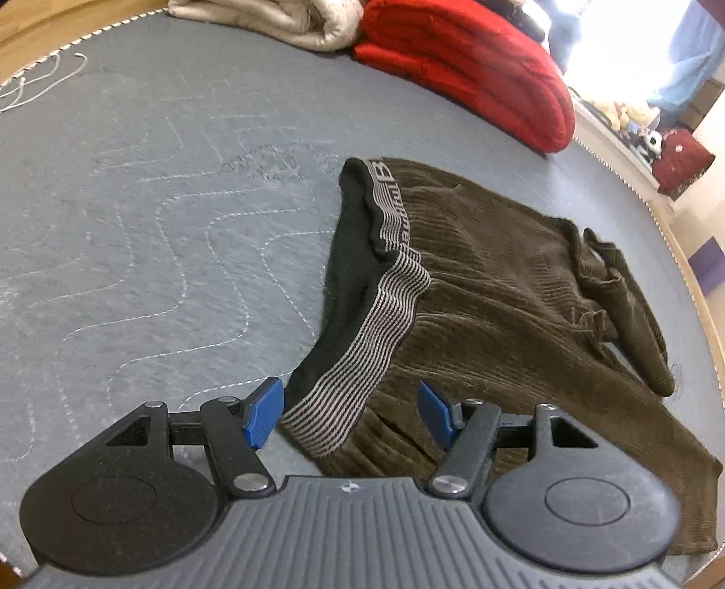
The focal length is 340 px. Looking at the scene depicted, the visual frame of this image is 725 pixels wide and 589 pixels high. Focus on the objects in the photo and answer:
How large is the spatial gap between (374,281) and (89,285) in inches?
7.80

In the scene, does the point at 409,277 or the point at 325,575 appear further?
the point at 409,277

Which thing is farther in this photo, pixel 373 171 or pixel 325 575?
pixel 373 171

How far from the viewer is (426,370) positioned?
8.58 inches

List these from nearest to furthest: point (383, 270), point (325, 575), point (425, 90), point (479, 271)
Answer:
point (325, 575), point (383, 270), point (479, 271), point (425, 90)

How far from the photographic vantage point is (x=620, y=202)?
0.824m

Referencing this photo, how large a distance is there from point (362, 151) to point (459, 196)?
0.129m

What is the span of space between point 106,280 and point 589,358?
43.2 centimetres

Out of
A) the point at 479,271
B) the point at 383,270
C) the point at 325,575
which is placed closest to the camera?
the point at 325,575

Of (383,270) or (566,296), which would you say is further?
(566,296)

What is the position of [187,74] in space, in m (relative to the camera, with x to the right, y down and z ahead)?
(-0.243, -0.358, 0.383)

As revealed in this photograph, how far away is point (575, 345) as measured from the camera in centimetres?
28.5

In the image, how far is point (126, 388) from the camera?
0.507ft

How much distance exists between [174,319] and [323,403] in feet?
0.337

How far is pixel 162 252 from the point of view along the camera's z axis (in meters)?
0.212

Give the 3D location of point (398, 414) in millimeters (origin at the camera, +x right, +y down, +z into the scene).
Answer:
(31, 63, 193)

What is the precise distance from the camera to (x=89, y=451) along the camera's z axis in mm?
59

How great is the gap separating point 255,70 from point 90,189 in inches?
14.72

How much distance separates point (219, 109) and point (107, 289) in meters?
0.287

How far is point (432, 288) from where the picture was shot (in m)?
0.257

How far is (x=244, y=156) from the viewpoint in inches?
12.02

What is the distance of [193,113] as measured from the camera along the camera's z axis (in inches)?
12.91

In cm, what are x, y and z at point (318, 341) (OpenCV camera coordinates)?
(-1.8, 2.1, 21.2)
